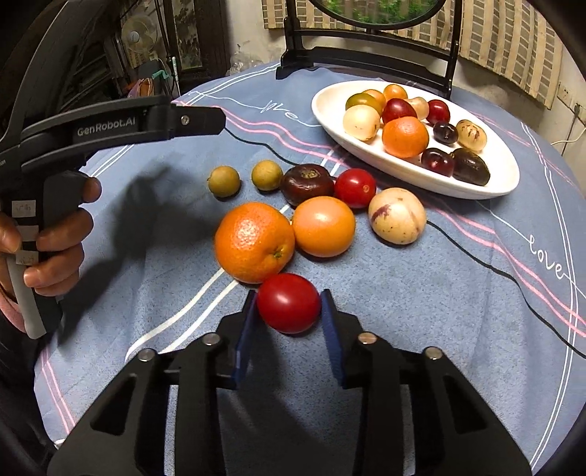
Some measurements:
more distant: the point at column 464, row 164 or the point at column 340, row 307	The point at column 464, row 164
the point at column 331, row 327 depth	0.089 m
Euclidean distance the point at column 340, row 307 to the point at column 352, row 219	0.051 m
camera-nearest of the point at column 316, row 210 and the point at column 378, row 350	The point at column 378, row 350
